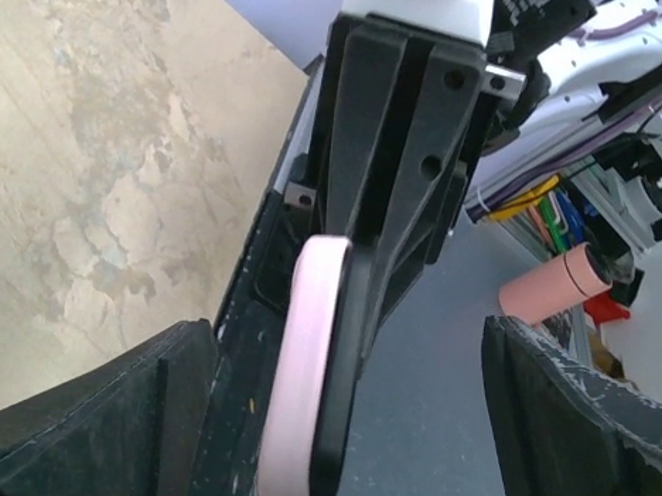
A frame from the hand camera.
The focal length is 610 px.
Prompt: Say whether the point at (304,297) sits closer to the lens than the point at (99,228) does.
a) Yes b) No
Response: a)

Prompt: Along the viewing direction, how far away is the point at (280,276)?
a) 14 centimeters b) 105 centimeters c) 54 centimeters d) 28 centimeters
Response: c)

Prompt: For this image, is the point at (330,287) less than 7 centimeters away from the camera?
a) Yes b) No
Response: b)

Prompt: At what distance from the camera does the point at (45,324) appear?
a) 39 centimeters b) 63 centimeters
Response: a)

